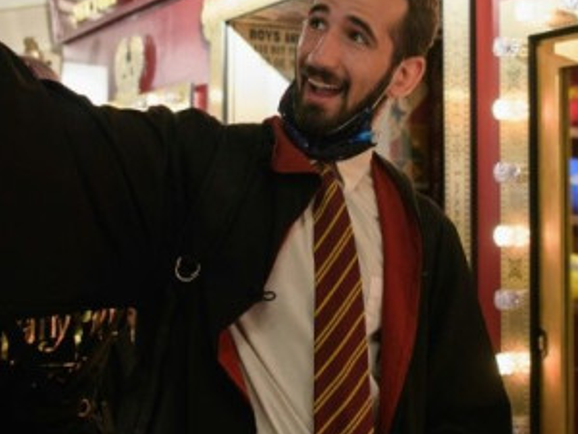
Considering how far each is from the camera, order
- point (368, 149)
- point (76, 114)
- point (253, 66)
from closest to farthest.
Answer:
point (76, 114) → point (368, 149) → point (253, 66)

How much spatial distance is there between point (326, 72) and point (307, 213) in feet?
0.86

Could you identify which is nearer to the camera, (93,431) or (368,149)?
(368,149)

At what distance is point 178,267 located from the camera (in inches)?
64.7

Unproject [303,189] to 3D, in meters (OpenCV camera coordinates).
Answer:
(0.02, -0.04, 1.73)

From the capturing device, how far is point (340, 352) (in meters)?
1.66

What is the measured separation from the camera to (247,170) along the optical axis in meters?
1.72

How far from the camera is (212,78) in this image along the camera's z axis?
5.35m

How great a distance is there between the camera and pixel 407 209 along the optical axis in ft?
6.25

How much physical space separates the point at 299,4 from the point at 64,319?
2542mm

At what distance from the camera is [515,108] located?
10.9ft

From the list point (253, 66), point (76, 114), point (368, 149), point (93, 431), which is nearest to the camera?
point (76, 114)

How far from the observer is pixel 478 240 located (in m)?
3.51

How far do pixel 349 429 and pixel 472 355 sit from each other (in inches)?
13.7

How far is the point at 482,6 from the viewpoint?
3.51 m

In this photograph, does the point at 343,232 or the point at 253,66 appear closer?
the point at 343,232

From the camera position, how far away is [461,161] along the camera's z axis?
11.7 feet

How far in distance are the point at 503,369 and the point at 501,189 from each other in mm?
569

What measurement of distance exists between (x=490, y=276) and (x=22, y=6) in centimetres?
631

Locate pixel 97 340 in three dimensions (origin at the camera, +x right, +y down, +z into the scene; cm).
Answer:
(-47, 30, 263)

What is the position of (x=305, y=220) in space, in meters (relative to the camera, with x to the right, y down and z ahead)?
(0.03, 0.01, 1.74)

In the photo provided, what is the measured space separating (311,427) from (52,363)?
1.04m
